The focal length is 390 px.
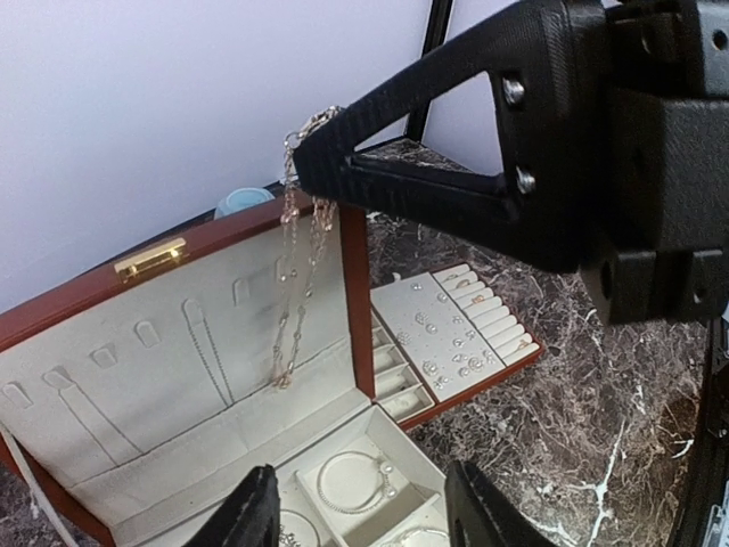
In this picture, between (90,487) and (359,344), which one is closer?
(90,487)

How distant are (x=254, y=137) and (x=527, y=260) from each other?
1.761 feet

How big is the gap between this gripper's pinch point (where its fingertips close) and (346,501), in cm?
23.1

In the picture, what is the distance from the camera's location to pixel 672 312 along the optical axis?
0.196 ft

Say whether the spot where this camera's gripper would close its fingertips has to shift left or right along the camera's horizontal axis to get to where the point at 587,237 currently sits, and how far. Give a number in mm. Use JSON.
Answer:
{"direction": "right", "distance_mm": 50}

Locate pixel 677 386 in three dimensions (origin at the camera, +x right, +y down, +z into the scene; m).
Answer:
(0.444, 0.154, 0.395)

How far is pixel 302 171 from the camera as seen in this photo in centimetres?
10.9

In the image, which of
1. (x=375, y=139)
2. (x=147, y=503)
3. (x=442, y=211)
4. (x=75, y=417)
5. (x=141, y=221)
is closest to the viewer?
(x=442, y=211)

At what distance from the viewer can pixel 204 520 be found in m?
0.215

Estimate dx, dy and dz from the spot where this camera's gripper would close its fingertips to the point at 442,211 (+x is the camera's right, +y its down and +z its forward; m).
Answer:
(0.020, -0.070, 0.005)

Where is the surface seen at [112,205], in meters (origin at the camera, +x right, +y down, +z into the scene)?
(-0.311, -0.089, 0.430)

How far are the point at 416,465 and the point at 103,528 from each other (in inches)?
9.22

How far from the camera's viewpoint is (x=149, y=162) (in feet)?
1.446

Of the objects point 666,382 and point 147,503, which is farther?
point 666,382

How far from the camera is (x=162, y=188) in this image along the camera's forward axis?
0.476 meters

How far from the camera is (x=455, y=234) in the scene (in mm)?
98

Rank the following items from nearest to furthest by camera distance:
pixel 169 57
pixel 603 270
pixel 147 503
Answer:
pixel 603 270
pixel 147 503
pixel 169 57

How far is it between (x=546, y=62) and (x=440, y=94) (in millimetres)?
26

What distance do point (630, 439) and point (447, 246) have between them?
0.353 metres

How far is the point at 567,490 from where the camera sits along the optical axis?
30.0 centimetres

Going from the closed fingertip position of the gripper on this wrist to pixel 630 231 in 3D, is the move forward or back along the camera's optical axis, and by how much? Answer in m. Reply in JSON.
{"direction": "back", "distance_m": 0.028}

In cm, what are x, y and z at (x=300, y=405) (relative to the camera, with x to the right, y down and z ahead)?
(-3.9, 9.3, 26.8)

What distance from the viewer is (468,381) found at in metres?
0.359

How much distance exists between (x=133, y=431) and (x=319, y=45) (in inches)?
22.18

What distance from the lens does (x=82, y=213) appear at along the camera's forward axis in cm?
40.0

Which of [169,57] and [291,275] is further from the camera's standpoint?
[169,57]

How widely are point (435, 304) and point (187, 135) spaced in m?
0.380
